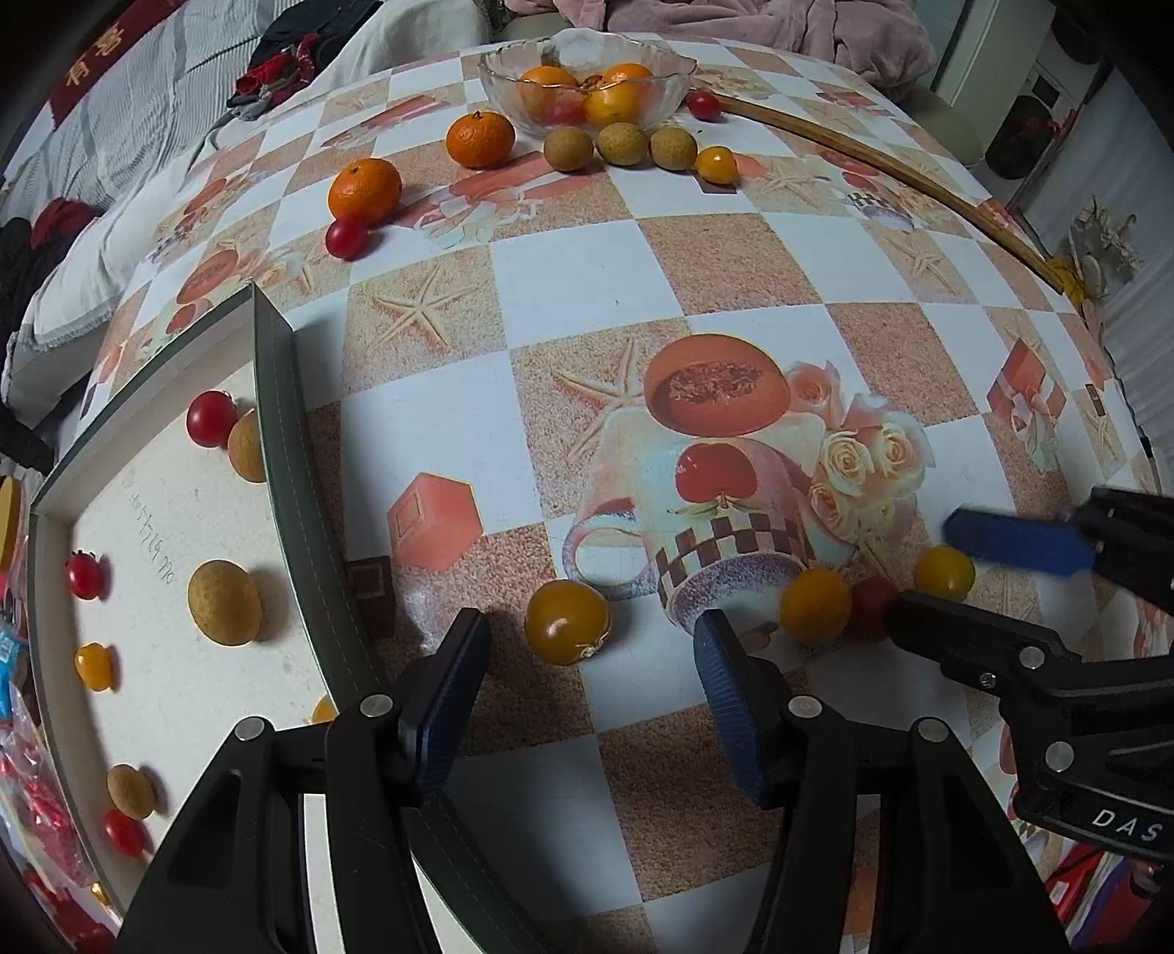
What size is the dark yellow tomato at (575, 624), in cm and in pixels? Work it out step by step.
Real size ≈ 2.1 cm
Endpoints: (526, 615), (609, 631)
Size in pixels = √((609 − 526)² + (631 − 615)²) = 85 px
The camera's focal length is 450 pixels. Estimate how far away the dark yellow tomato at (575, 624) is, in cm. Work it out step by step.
Depth = focal length × real size ÷ size in pixels = 450 × 2.1 ÷ 85 = 11.1 cm
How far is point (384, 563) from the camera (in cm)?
12.9
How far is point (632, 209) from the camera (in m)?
0.18
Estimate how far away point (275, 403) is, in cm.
11.9
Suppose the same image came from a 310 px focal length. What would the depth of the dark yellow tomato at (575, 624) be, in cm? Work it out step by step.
Depth = focal length × real size ÷ size in pixels = 310 × 2.1 ÷ 85 = 7.7 cm
